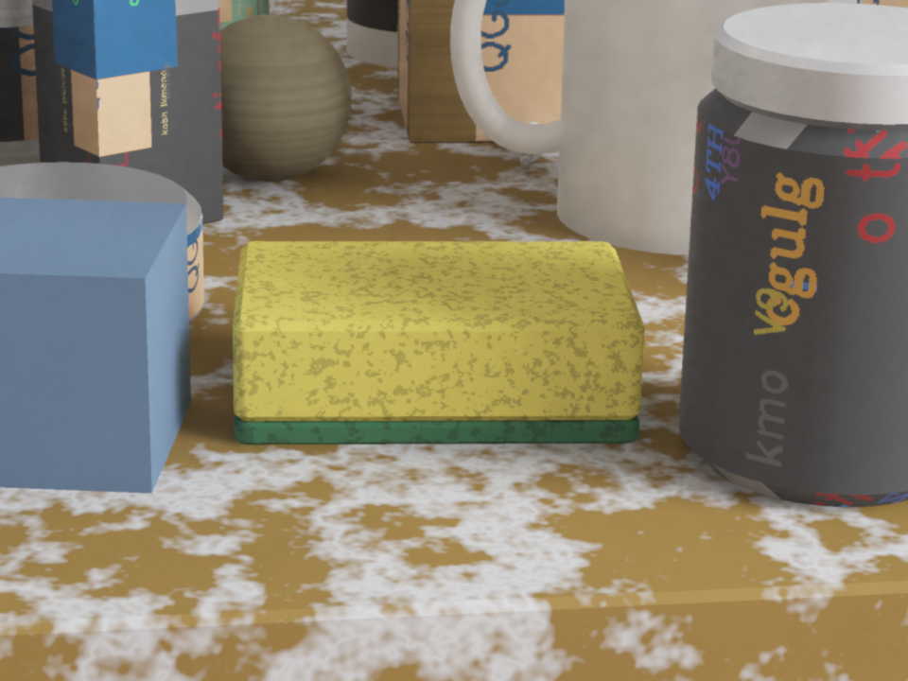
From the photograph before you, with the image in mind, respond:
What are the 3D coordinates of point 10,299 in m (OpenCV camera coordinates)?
(-0.102, -0.009, 0.513)

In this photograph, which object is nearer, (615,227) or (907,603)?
(907,603)

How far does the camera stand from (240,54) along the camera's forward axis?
740 millimetres

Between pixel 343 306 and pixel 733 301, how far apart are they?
0.329ft

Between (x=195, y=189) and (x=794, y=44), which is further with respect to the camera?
(x=195, y=189)

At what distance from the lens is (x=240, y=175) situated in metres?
0.76

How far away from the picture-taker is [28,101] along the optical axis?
29.70 inches

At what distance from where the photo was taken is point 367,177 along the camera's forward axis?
2.551ft

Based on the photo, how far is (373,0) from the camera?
3.027ft

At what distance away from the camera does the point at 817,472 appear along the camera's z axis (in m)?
0.52

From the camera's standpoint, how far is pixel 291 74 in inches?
29.06

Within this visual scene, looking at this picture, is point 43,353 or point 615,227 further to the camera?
point 615,227

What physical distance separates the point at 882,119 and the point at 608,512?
11.1cm

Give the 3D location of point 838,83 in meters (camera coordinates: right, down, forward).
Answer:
(0.085, -0.057, 0.491)

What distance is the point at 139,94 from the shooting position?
69.3 centimetres

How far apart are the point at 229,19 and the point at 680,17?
0.21m

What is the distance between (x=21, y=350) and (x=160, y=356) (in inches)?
1.35
